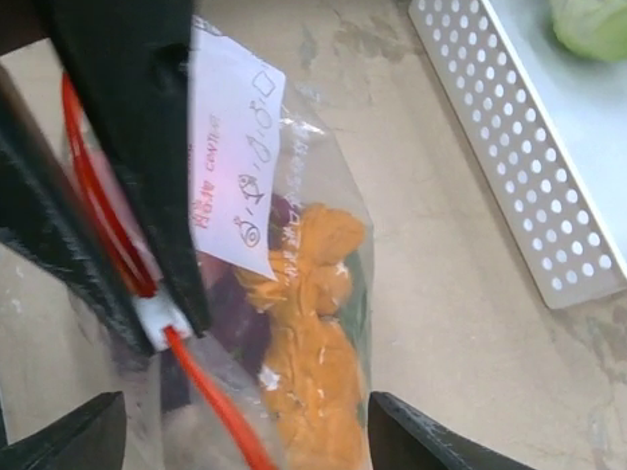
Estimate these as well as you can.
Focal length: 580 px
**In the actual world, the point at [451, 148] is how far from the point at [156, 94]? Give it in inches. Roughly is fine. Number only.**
15

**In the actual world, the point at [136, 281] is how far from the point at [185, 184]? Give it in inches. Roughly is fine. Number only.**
1

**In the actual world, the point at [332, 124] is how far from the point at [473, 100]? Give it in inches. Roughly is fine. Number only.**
4

